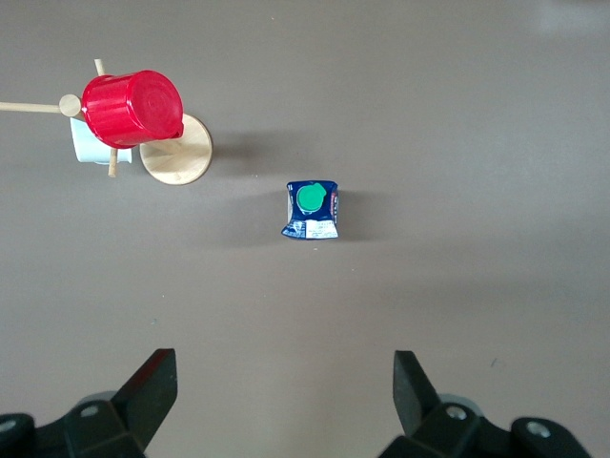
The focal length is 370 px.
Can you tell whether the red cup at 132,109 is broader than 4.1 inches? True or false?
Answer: False.
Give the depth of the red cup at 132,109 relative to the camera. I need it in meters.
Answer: 0.352 meters.
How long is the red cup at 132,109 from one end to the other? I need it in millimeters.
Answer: 98 millimeters.
